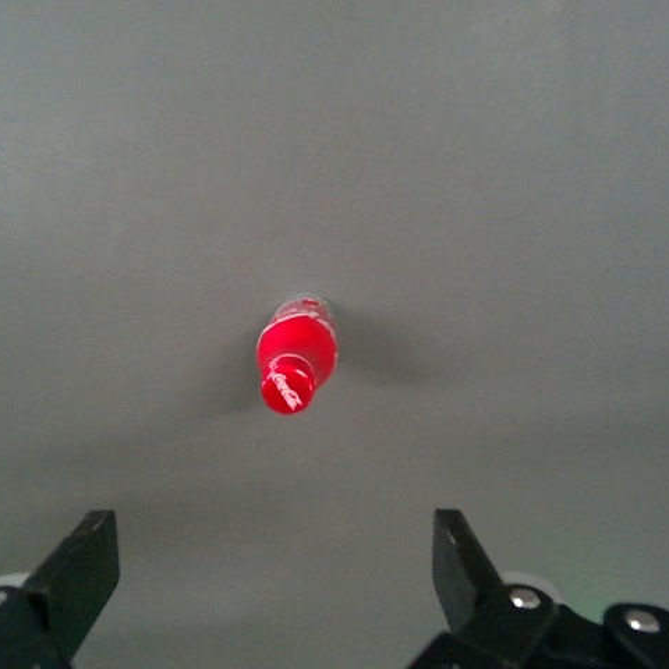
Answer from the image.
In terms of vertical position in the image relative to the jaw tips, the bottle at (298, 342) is further up.
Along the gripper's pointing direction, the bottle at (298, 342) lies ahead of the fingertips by 17 cm.
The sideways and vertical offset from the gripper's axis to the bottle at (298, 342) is 1 cm to the right and 3 cm up.
